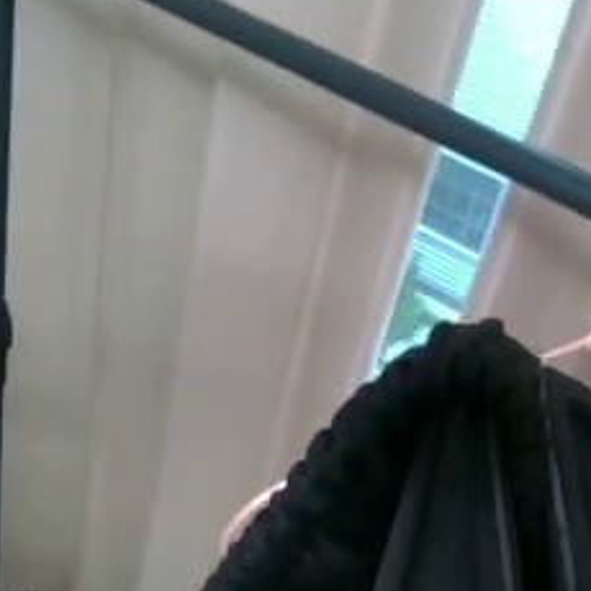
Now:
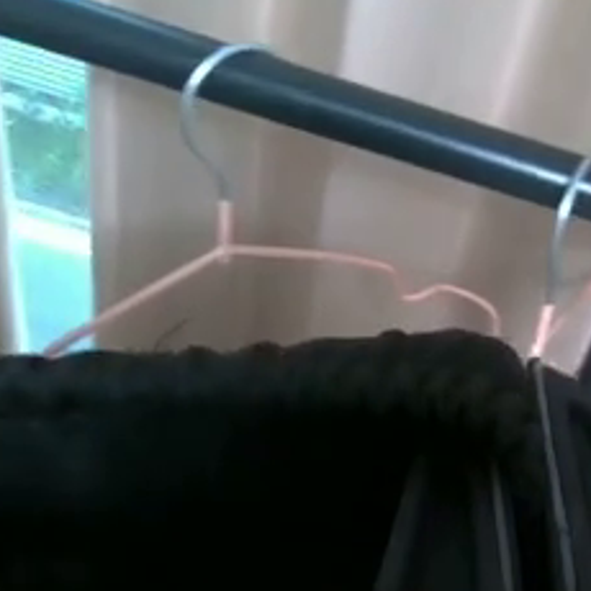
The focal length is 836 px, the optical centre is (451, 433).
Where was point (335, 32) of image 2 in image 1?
out of view
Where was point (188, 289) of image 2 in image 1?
hidden
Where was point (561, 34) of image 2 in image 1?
out of view
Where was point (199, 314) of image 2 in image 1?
hidden
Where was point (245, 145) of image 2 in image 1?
out of view
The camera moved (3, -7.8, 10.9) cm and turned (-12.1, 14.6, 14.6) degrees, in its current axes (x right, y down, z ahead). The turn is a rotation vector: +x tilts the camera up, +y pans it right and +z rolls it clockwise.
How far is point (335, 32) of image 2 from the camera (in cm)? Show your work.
In image 1: out of view, so can't triangulate
Depth ≈ 48.2 cm
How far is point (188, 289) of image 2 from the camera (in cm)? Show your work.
In image 1: hidden, so can't triangulate
Depth ≈ 62.9 cm
